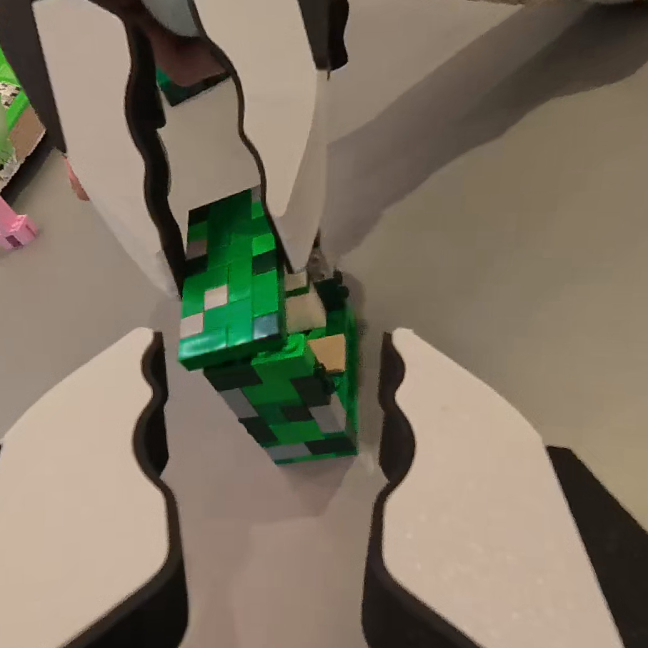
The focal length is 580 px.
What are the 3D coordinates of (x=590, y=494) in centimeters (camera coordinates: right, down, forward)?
(3.8, 2.5, 8.6)

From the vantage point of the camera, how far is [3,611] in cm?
6.1

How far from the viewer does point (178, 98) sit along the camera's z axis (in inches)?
17.68

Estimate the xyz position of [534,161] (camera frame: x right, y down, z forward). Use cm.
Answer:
(9.0, -7.0, 27.4)

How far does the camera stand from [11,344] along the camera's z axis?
0.318 m

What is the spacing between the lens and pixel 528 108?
0.301 m

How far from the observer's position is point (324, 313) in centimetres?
21.8

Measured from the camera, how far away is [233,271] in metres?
0.177

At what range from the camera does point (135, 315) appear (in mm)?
298

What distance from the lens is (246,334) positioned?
160 millimetres

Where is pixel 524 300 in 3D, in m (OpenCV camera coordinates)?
(0.072, -0.007, 0.224)

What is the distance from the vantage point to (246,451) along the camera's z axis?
0.217 m
